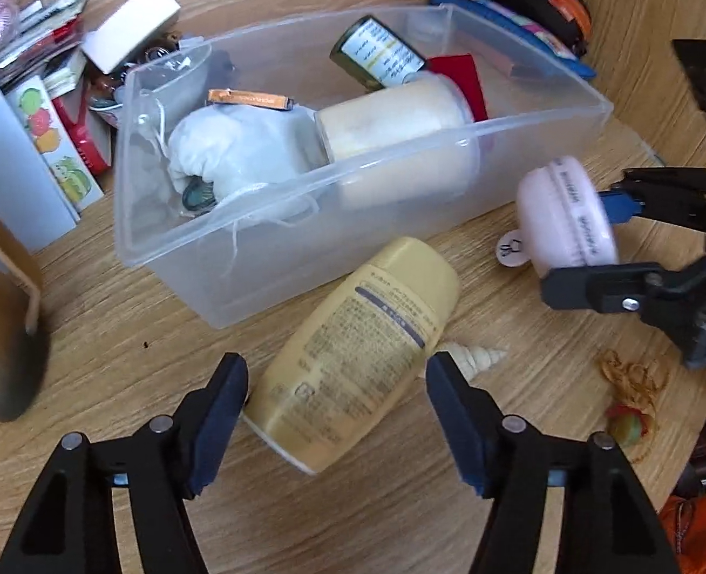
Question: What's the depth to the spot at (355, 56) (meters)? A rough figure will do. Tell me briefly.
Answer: In camera coordinates, the spot at (355, 56) has a depth of 0.16m.

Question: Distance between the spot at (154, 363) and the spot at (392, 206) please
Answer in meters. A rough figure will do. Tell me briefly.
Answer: Measured in 3D, the distance from the spot at (154, 363) to the spot at (392, 206) is 0.13m.

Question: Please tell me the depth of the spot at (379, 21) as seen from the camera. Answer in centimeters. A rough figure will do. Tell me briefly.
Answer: The range from the camera to the spot at (379, 21) is 15cm.

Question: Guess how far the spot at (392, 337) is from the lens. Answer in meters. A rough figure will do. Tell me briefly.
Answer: The spot at (392, 337) sits 0.12m from the camera.

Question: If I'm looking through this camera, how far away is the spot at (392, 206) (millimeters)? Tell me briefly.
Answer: The spot at (392, 206) is at a depth of 126mm.

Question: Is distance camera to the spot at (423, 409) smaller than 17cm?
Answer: Yes.

